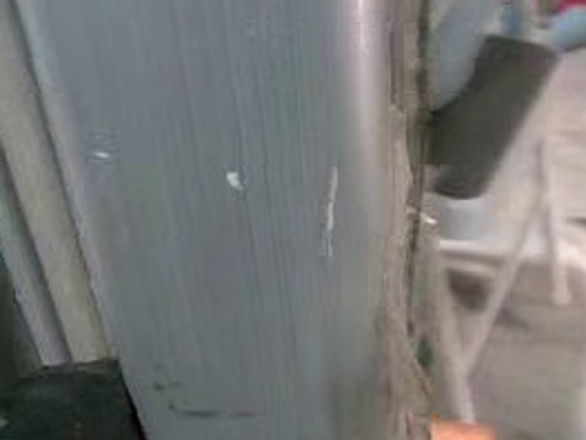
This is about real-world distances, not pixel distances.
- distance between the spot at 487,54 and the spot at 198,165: 0.99 m
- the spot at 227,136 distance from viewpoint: 0.08 m
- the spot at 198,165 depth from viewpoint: 0.08 m
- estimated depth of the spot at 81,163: 0.08 m
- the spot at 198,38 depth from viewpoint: 0.08 m
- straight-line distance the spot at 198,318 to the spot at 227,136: 0.02 m
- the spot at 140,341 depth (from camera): 0.09 m
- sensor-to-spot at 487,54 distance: 1.03 m
